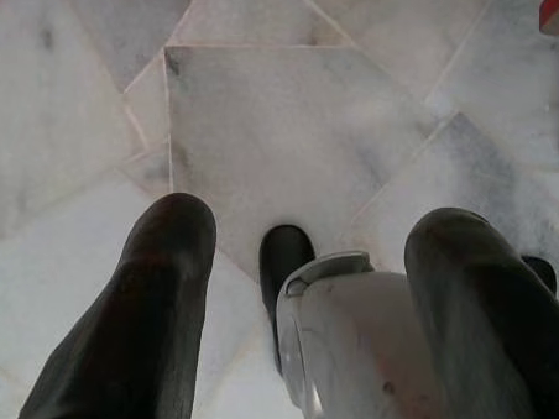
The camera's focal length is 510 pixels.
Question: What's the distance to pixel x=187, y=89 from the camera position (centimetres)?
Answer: 64.0

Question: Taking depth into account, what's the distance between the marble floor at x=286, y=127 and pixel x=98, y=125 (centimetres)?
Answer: 23.8

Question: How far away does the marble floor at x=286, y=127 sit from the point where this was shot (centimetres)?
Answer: 64.5

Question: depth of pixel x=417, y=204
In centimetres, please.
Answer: 65.2

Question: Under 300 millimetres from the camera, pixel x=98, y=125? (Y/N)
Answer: N

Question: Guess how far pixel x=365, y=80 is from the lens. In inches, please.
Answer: 25.6

